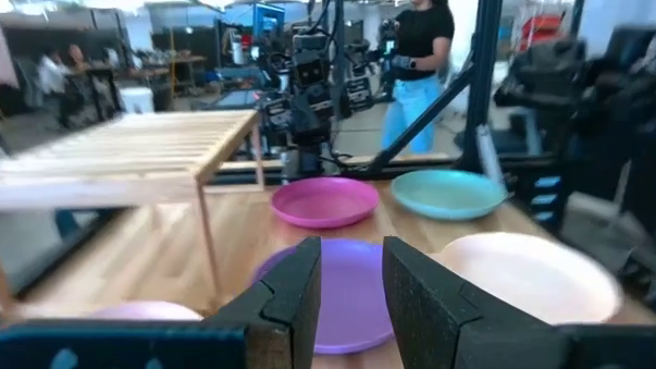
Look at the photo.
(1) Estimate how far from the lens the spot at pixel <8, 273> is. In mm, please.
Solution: Roughly 448mm from the viewpoint.
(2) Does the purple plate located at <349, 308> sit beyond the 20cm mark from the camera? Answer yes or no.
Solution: Yes
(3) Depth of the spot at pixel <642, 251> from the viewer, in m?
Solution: Depth: 0.393m.
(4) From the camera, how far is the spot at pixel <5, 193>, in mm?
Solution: That's 340mm.
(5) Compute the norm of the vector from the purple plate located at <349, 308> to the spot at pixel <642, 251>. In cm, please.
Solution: They're about 33.4cm apart.
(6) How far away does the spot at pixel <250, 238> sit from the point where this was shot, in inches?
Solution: The spot at pixel <250, 238> sits about 22.2in away.
